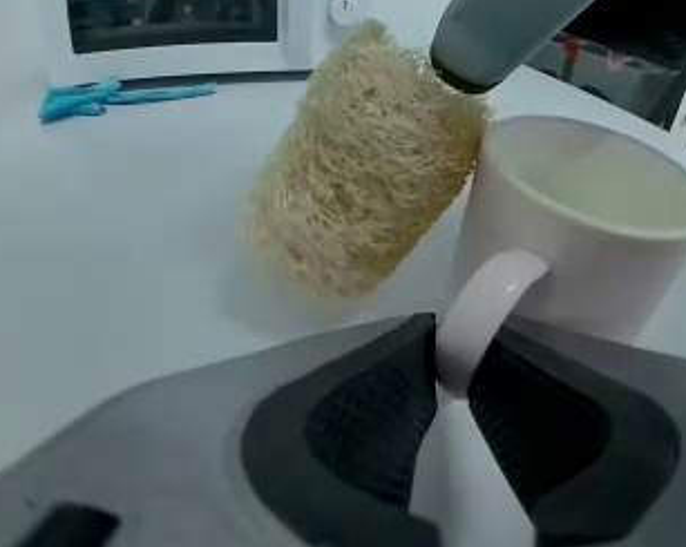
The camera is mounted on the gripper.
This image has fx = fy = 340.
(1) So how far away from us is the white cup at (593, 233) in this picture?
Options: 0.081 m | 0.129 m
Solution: 0.081 m
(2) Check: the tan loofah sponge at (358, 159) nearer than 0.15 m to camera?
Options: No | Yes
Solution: Yes
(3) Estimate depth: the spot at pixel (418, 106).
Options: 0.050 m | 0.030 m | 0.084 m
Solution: 0.084 m
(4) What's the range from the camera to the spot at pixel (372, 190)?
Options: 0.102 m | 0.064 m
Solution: 0.102 m
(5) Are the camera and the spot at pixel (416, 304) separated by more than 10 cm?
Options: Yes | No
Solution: Yes
